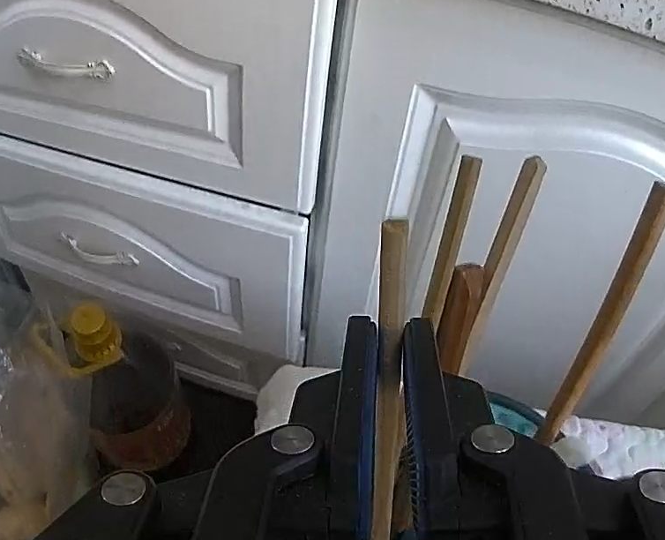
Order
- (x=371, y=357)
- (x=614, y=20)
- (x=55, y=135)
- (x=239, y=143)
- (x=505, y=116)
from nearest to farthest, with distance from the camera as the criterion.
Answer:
(x=371, y=357)
(x=614, y=20)
(x=505, y=116)
(x=239, y=143)
(x=55, y=135)

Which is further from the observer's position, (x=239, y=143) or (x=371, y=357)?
(x=239, y=143)

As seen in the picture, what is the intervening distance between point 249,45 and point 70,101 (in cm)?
20.0

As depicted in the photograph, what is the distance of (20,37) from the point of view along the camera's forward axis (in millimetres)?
393

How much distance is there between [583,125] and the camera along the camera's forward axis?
354 millimetres

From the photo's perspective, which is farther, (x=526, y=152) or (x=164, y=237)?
(x=164, y=237)

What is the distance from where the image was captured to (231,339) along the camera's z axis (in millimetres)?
610

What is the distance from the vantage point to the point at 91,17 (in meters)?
0.36

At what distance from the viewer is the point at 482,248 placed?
1.530 feet

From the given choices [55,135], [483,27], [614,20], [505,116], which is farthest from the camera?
[55,135]

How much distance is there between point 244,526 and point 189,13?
35.9cm

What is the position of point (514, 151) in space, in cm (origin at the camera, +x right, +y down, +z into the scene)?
(13.7, -8.8, 38.6)

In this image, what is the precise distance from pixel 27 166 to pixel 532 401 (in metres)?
0.64

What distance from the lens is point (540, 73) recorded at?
33.2 centimetres

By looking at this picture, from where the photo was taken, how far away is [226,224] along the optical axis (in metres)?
0.47

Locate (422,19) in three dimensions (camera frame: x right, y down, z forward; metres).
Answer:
(0.057, -0.164, 0.327)

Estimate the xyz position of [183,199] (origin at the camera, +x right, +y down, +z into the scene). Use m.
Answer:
(-0.135, -0.060, 0.473)

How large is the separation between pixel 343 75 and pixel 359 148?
0.07 meters

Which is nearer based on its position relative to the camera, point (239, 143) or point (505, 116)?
point (505, 116)

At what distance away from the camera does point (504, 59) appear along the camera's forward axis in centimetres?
33.2

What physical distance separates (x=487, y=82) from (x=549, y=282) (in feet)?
0.70

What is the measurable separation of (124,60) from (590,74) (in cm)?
34.9

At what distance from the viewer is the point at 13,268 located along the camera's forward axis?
711 mm
